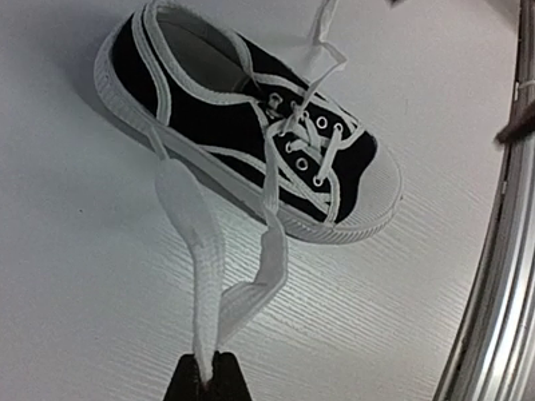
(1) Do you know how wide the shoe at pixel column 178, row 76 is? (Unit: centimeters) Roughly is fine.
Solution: 9 centimeters.
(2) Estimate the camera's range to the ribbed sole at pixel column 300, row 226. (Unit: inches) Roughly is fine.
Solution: 12 inches.
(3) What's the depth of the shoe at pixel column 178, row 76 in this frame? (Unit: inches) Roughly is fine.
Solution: 10 inches.
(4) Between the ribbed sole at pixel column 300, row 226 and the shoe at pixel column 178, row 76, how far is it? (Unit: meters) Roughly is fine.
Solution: 0.14 meters.
